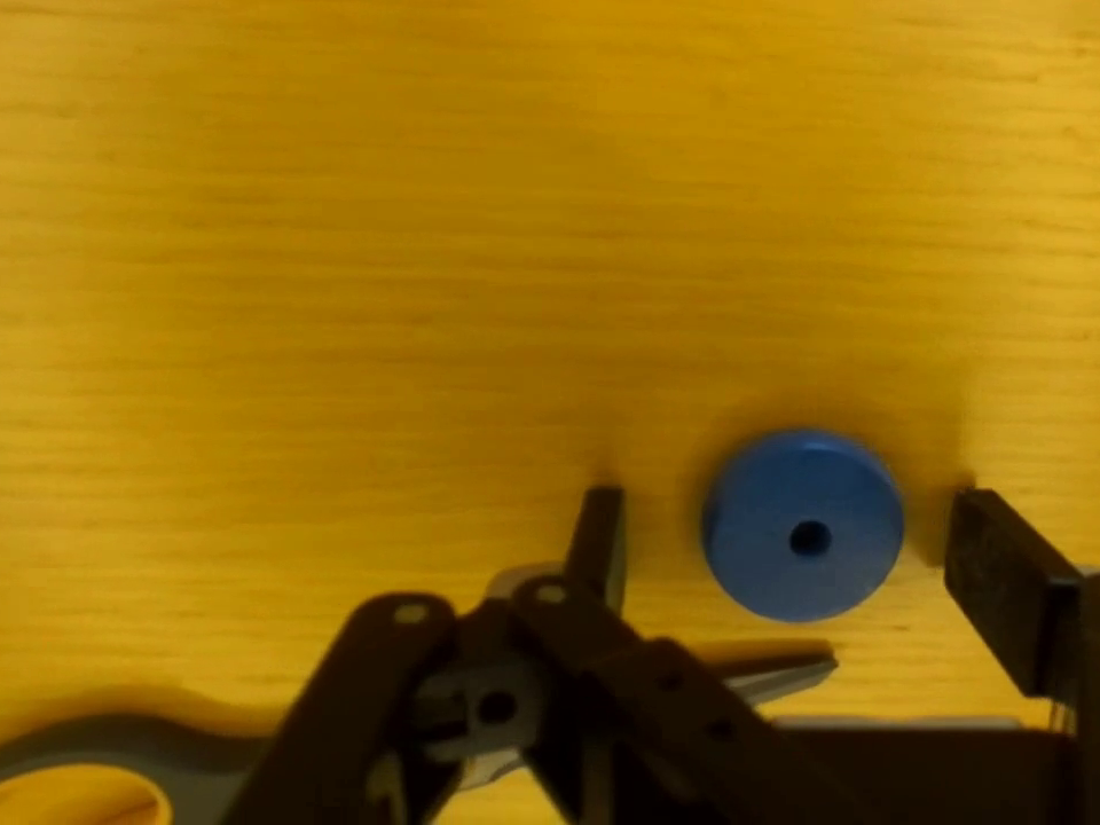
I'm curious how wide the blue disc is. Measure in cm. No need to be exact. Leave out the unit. 4
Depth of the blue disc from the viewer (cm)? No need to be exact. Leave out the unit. 16
